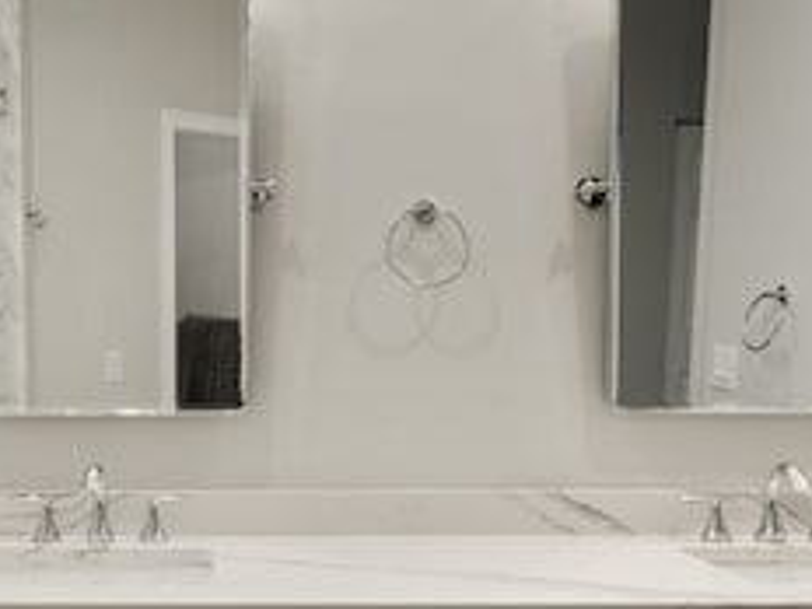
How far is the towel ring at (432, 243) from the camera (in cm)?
253.5
